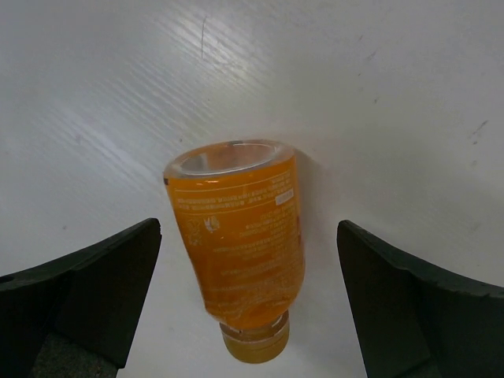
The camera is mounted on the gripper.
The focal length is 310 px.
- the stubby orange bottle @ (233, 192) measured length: 4.6 inches
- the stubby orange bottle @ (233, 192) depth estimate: 4.7 inches
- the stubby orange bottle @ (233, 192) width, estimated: 2.0 inches
